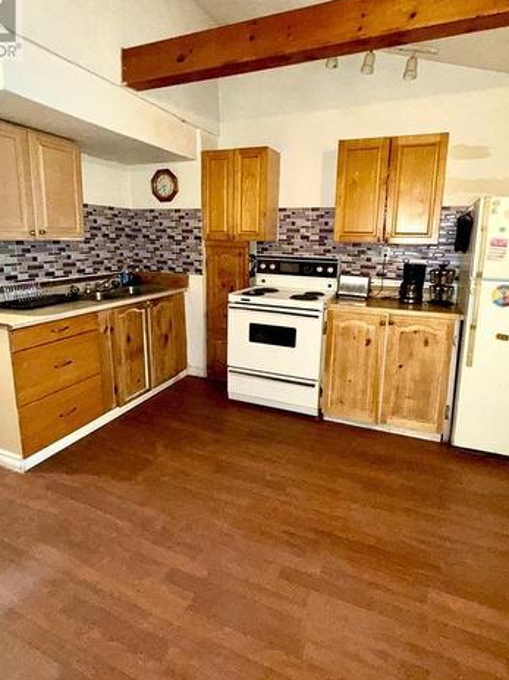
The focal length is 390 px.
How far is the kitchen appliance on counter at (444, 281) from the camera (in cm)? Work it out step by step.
Opposite edges: (443, 262), (442, 305)
Real size: about 33.5 cm
Apparent size = sqrt((443 - 442)^2 + (305 - 262)^2) = 43 px
Distance = focal length * real size / apparent size = 390 * 33.5 / 43 = 303.8 cm
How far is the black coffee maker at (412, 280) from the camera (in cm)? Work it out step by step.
Opposite edges: (415, 261), (410, 304)
Real size: about 34.1 cm
Apparent size = sqrt((415 - 410)^2 + (304 - 261)^2) = 43 px
Distance = focal length * real size / apparent size = 390 * 34.1 / 43 = 309.3 cm
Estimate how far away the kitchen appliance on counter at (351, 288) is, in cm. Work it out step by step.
Opposite edges: (337, 286), (370, 286)
Real size: about 27.8 cm
Apparent size = 370 - 337 = 33 px
Distance = focal length * real size / apparent size = 390 * 27.8 / 33 = 328.5 cm
